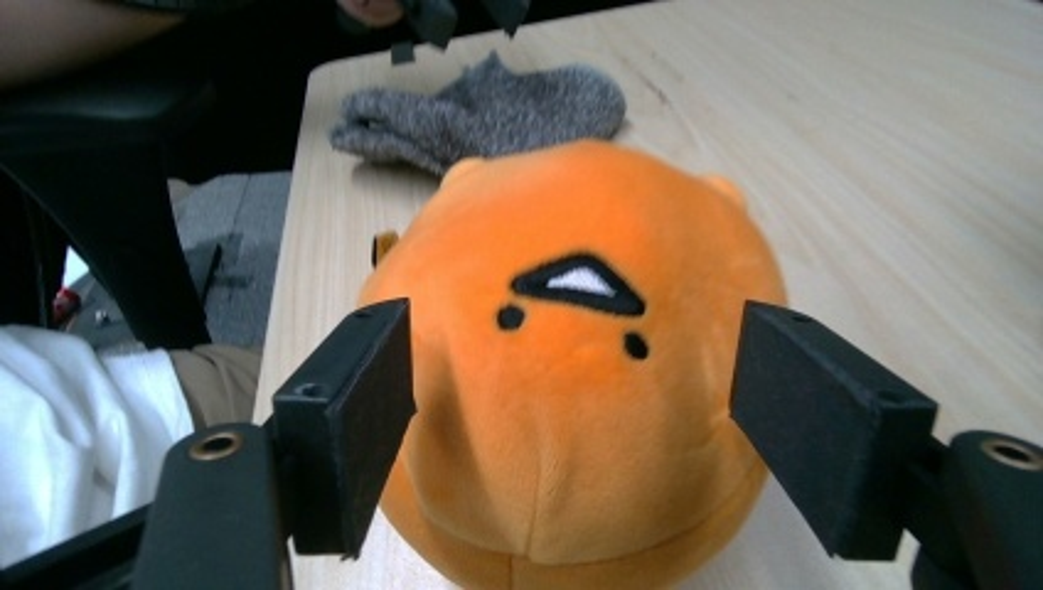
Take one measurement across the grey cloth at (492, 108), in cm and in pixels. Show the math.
Real span ≈ 17.7 cm
Edges: (334, 142), (613, 83)
Apparent span = √((613 − 334)² + (142 − 83)²) = 285 px
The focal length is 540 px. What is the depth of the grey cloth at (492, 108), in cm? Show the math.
Distance from the camera = focal length × real span / apparent span = 540 × 17.7 / 285 = 33.5 cm
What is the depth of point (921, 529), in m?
0.063
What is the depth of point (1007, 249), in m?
0.246
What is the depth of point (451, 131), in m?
0.291
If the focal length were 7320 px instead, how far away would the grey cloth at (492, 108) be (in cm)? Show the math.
Distance from the camera = focal length × real span / apparent span = 7320 × 17.7 / 285 = 454.6 cm
